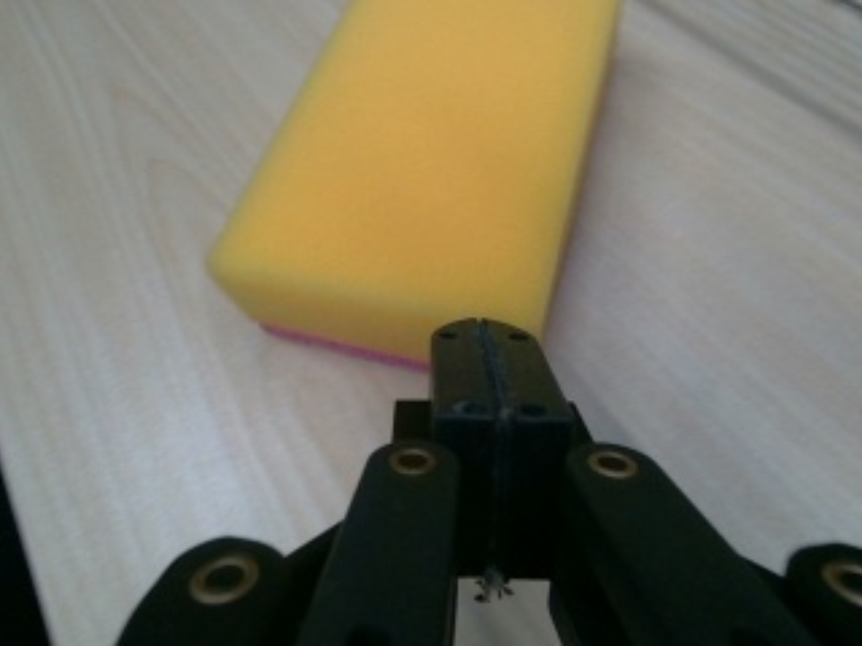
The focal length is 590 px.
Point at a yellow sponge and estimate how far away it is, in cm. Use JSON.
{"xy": [394, 235], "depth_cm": 11.9}
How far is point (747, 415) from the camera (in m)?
0.121
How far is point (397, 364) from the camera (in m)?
0.138
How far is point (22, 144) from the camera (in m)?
0.195
